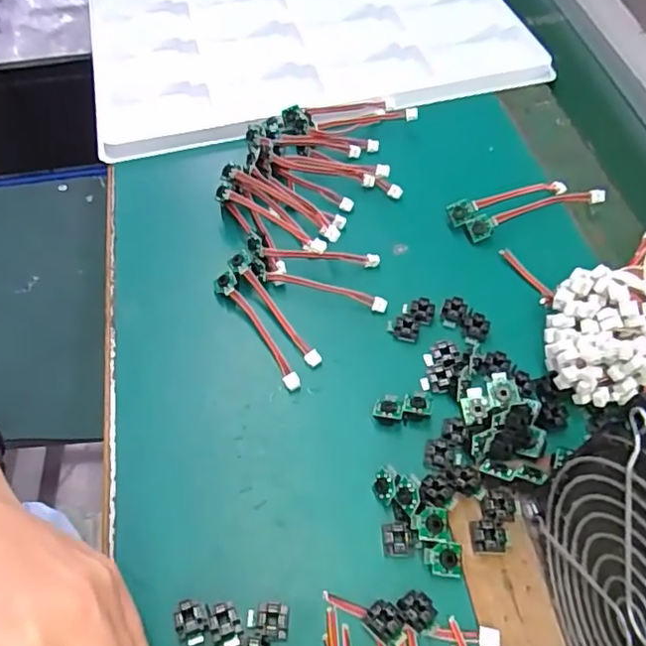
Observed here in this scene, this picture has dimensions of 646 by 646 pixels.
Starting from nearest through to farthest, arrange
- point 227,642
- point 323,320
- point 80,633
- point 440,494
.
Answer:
point 80,633
point 227,642
point 440,494
point 323,320

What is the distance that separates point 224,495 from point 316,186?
22.1 centimetres

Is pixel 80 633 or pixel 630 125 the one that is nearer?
pixel 80 633

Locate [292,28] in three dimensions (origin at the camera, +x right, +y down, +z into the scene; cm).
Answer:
(-3.0, -26.8, 52.6)

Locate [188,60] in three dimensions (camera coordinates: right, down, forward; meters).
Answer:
(-0.123, -0.237, 0.509)

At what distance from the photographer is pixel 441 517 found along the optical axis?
0.901 ft

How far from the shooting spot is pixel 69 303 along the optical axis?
68.3 cm

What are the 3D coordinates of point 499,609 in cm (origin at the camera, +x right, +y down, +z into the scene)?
(7.7, 12.8, 26.5)

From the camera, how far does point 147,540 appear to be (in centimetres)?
27.2

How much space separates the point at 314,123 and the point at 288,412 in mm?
218

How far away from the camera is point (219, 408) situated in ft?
1.032

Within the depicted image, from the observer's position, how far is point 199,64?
52.9cm

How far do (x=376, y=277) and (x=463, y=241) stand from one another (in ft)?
0.210

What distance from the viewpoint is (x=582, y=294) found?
31.3cm

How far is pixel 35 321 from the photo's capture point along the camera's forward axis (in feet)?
2.213

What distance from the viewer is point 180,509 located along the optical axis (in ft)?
0.928

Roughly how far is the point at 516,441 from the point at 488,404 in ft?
0.075

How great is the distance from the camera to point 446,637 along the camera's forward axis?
0.843 ft

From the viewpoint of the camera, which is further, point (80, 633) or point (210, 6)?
point (210, 6)

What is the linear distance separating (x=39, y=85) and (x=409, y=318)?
846mm

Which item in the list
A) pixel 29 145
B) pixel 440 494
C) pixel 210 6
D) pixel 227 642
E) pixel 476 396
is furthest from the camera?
pixel 29 145

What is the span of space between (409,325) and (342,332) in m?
0.039

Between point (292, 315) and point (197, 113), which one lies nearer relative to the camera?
point (292, 315)
